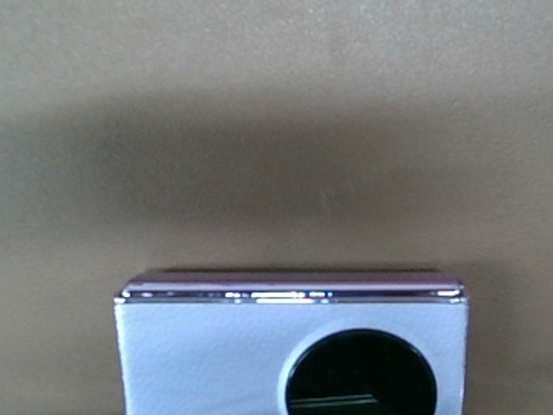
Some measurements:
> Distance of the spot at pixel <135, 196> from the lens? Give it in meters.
0.133
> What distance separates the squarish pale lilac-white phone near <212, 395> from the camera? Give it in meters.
0.130
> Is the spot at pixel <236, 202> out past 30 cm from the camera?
no
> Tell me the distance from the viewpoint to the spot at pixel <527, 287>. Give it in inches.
5.1
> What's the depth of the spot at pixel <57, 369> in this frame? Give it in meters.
0.145
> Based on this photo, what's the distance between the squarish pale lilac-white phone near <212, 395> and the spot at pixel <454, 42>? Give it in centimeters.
9.1
